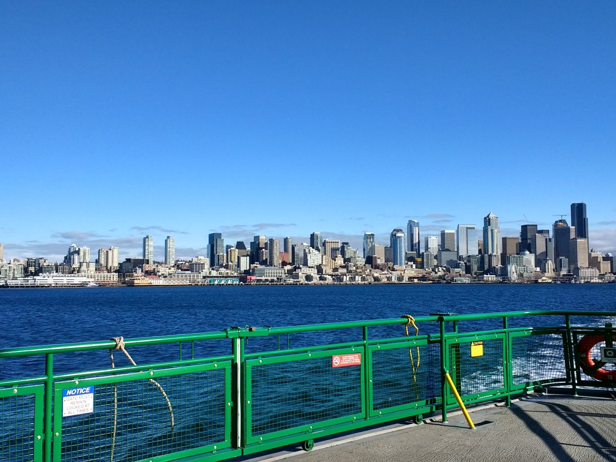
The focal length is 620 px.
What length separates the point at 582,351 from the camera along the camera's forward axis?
949 centimetres

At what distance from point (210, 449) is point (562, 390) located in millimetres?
6142

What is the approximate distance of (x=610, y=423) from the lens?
761cm

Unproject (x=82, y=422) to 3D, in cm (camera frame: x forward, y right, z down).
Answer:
(1338, -484, 412)

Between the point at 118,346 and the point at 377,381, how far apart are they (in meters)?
3.25

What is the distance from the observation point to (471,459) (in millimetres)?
6216

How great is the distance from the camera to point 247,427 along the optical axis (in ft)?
20.5

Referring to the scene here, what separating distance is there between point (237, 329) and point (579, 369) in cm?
603

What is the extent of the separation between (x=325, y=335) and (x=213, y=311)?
50381mm

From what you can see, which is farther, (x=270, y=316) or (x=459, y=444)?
(x=270, y=316)

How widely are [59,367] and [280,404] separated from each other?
13588mm

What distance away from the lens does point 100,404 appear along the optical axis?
281 inches

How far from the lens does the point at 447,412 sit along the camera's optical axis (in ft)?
27.3

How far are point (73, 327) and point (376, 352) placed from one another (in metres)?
49.3

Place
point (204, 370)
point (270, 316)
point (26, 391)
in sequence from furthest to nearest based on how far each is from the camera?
point (270, 316) > point (204, 370) > point (26, 391)

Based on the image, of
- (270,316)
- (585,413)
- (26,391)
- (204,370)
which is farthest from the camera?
(270,316)

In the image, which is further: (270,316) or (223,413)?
(270,316)

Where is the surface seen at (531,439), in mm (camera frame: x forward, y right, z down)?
(6923, 2519, 2344)

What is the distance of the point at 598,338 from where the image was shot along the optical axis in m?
9.30

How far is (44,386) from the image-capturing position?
5.13m

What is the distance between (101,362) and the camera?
24.3m

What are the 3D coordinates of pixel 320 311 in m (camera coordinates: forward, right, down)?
(74.98, 1.49, 9.80)

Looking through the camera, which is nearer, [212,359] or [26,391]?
[26,391]
